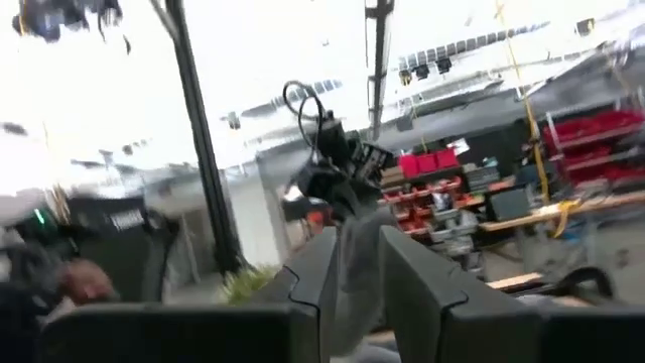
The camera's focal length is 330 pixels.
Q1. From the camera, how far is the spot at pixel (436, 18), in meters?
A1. roughly 3.380 meters

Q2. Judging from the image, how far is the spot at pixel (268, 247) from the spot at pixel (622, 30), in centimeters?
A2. roughly 505.1 centimeters

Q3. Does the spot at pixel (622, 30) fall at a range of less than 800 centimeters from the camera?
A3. yes

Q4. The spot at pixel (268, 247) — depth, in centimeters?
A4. roughly 452.2 centimeters

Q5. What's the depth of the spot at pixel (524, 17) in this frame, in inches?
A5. roughly 137.7 inches

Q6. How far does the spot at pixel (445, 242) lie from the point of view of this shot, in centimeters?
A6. roughly 222.3 centimeters

